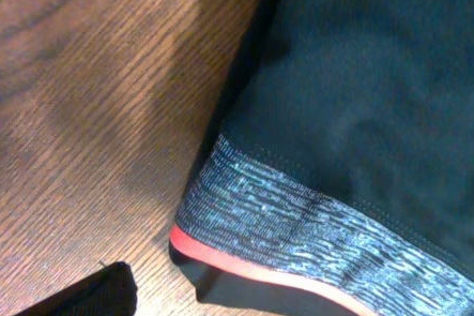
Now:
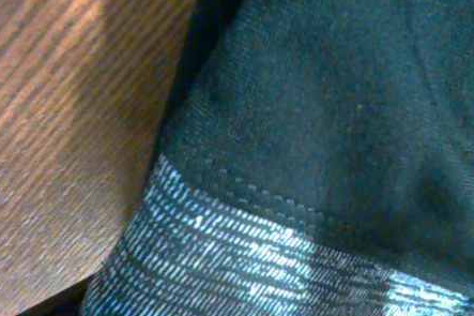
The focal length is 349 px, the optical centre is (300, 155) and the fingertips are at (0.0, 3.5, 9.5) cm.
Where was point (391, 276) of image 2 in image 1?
[343, 209]
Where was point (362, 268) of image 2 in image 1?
[324, 200]
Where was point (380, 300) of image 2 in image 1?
[338, 223]
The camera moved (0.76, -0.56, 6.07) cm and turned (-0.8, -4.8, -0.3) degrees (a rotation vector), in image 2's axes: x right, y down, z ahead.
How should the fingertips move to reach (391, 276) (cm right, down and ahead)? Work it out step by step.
Match in image 1: (343, 209)
Lens distortion: small
Corrected for the turn = (343, 209) rotated by (0.8, 4.8, 0.3) degrees = (373, 205)
Parallax in y = 205 − 276 = -71 px
Pixels from centre = 205 − 155 = 50 px
Depth = (focal length × move down − pixels from centre × move ahead) ÷ parallax = (349 × (-0.56) − 50 × 6.07) ÷ (-71) = (-195.44 − 303.5) ÷ (-71) = -498.94 ÷ (-71) = 7.0 cm
Right of the camera = (x − centre x) × depth ÷ focal length = (391 − 300) × 7.0 ÷ 349 = 1.8 cm
Down from the camera = (y − centre y) × depth ÷ focal length = (276 − 155) × 7.0 ÷ 349 = 2.4 cm
From the fingertips = (right, down, depth) − fingertips = (1.8, 2.4, 7.0) − (0.0, 3.5, 9.5) = (1.8, -1.1, -2.5) cm
Is that point where the fingertips would close? no
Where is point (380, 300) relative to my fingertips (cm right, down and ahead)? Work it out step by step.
Match in image 1: (338, 223)
Lens distortion: small
Corrected for the turn = (338, 223) rotated by (0.8, 4.8, 0.3) degrees = (367, 219)
Parallax in y = 219 − 300 = -81 px
Pixels from centre = 219 − 155 = 64 px
Depth = (focal length × move down − pixels from centre × move ahead) ÷ parallax = (349 × (-0.56) − 64 × 6.07) ÷ (-81) = (-195.44 − 388.48) ÷ (-81) = -583.92 ÷ (-81) = 7.2 cm
Right of the camera = (x − centre x) × depth ÷ focal length = (380 − 300) × 7.2 ÷ 349 = 1.7 cm
Down from the camera = (y − centre y) × depth ÷ focal length = (300 − 155) × 7.2 ÷ 349 = 3.0 cm
From the fingertips = (right, down, depth) − fingertips = (1.7, 3.0, 7.2) − (0.0, 3.5, 9.5) = (1.7, -0.5, -2.3) cm
Is that point where the fingertips would close? maybe
